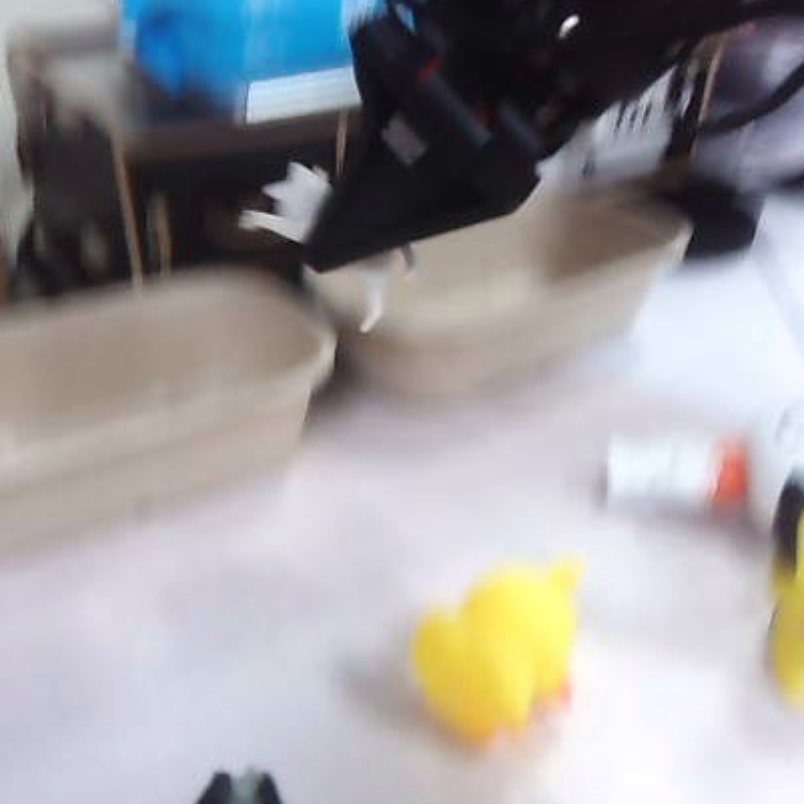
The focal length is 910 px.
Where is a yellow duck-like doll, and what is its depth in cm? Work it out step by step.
Position in the image: (490, 658)
Endpoints: (497, 570), (497, 736)
Size in the image = 736 - 570 = 166 px
Actual size ≈ 4.6 cm
Distance = focal length * actual size / size in the image = 910 * 4.6 / 166 = 25.2 cm
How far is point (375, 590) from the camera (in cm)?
31.5
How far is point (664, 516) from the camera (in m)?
0.344
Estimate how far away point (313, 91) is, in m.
0.414
